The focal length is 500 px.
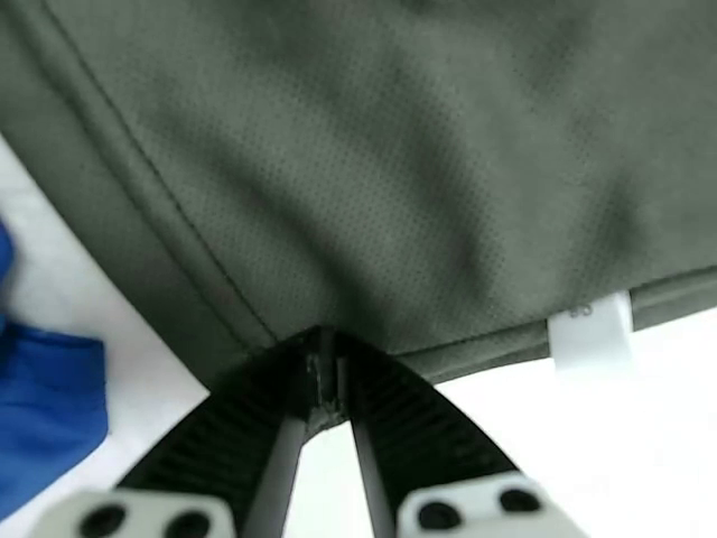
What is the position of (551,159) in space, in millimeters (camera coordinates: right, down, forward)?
(50, -28, 131)

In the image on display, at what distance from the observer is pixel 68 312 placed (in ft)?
0.511

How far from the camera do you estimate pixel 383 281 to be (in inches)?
5.45

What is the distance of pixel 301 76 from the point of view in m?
0.119

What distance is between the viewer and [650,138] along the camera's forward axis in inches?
5.06

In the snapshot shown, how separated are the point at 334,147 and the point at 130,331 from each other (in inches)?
3.52

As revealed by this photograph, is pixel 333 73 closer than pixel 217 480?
No

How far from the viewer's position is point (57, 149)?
4.97 inches

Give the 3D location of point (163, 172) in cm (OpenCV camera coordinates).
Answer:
(-4.9, -2.4, 12.7)

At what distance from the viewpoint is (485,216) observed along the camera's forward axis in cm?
12.7

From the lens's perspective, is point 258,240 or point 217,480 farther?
point 258,240

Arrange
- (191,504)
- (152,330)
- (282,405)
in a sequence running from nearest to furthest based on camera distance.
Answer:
1. (191,504)
2. (282,405)
3. (152,330)

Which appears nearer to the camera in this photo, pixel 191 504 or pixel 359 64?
pixel 191 504

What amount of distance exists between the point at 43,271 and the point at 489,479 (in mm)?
137

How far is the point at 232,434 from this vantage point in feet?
0.303

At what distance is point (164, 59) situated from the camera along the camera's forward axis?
11.4 centimetres

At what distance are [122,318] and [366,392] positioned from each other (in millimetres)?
91

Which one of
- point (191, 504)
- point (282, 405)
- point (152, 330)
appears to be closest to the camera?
point (191, 504)

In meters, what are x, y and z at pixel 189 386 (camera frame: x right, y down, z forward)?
(-0.056, 0.039, 0.169)

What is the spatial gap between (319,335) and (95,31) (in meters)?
0.086

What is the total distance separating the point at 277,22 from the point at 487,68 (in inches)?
1.96

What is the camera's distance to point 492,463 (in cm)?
8.5

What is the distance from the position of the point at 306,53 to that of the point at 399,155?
0.032m
